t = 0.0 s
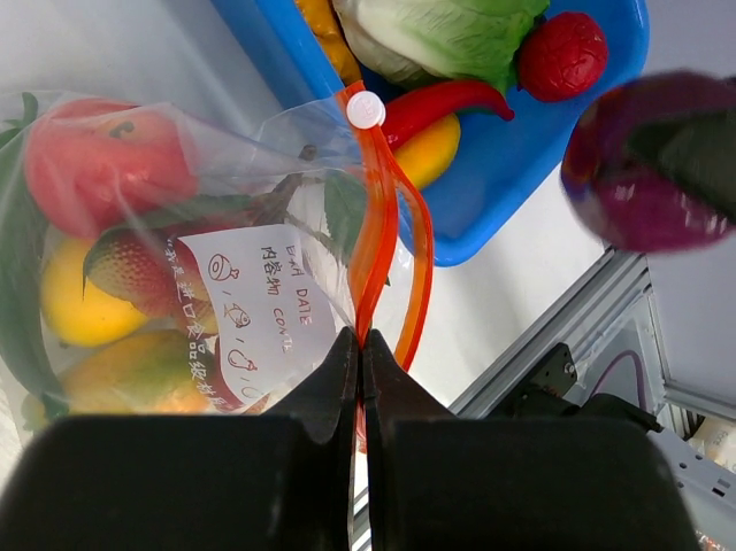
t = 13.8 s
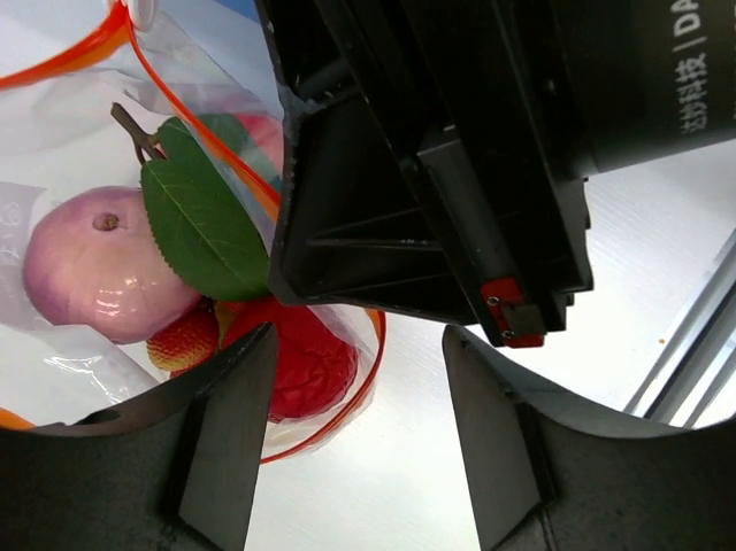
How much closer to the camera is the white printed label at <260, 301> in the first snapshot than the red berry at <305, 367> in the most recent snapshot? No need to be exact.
3cm.
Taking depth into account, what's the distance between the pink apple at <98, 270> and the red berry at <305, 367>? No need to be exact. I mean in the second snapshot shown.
About 9cm.
